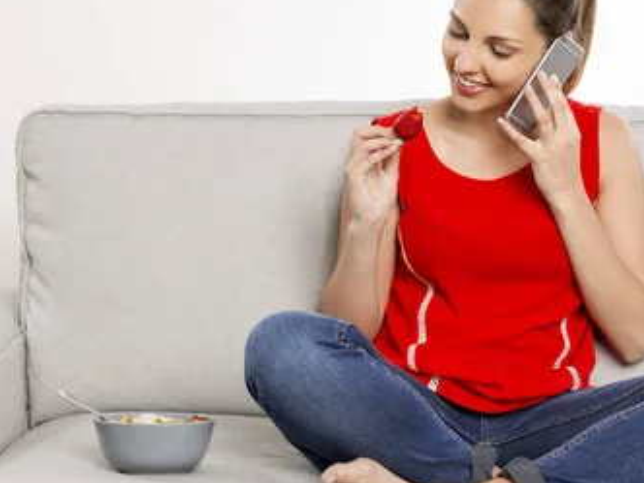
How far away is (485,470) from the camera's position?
2.12 meters

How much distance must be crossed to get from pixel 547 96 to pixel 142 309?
26.2 inches

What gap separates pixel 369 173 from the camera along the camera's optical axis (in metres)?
2.30

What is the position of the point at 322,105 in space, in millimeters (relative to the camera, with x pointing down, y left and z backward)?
(-203, -1, -2514)

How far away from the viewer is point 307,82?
428cm

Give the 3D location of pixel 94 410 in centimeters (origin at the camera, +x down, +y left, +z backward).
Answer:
(23, 31, -231)

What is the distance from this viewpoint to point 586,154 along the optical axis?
2.32 metres

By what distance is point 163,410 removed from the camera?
243 cm

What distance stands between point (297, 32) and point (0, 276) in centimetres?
100

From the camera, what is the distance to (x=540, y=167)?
223 centimetres

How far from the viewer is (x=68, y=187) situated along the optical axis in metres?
2.48

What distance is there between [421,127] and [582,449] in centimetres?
57

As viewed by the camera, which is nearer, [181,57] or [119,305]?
[119,305]

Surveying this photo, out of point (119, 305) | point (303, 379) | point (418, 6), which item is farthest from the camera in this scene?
point (418, 6)

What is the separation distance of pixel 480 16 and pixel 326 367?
523 millimetres

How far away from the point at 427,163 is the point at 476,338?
26cm

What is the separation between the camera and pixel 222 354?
2424 millimetres

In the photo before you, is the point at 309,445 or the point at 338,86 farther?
the point at 338,86

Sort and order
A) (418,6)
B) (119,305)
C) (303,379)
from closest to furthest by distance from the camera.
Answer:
(303,379), (119,305), (418,6)

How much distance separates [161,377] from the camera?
242 cm

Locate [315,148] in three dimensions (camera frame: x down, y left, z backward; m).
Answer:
(-0.14, 0.01, -2.47)

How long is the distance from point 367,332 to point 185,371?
29 cm

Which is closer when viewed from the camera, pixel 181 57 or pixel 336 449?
pixel 336 449
